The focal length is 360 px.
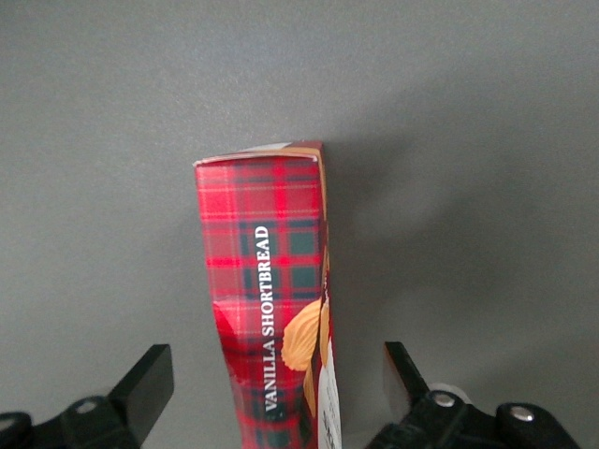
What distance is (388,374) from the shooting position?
13.6cm

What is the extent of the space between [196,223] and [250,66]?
9.8cm

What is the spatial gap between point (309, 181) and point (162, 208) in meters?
0.140

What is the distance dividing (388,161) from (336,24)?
0.080 metres

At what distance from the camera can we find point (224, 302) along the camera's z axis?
12.1 cm

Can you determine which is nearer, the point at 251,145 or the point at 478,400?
the point at 251,145

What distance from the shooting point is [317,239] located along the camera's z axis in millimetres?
120

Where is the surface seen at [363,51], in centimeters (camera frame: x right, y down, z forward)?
(3.4, -9.7, 19.8)

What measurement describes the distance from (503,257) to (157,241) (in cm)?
21.7

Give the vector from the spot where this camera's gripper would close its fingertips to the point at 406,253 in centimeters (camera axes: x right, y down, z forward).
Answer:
(7.7, -3.7, 6.2)

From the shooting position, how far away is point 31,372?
258 millimetres

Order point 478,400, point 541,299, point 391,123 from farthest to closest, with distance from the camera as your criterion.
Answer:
point 478,400
point 541,299
point 391,123

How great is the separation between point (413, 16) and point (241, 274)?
16.8 cm

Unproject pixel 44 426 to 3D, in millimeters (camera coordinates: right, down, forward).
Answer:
(-73, 56, 103)

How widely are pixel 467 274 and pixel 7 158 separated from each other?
0.960ft

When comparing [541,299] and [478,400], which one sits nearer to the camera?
[541,299]

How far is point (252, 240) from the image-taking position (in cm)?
11.8

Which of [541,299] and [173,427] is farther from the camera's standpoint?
[173,427]

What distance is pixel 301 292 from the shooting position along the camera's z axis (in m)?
0.123

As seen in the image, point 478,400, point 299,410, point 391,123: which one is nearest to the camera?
point 299,410

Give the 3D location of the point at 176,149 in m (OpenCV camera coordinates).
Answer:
(-0.075, -0.048, 0.215)

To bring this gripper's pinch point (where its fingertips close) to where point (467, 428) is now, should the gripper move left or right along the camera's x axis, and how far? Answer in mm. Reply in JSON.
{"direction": "right", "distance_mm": 57}

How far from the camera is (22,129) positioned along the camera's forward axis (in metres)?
0.215

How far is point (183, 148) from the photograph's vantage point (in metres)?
0.214

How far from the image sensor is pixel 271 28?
197mm

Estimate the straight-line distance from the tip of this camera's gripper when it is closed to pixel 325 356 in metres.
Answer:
0.026

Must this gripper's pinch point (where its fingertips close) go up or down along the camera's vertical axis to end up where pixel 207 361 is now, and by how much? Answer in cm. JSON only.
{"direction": "down", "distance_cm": 3.9}
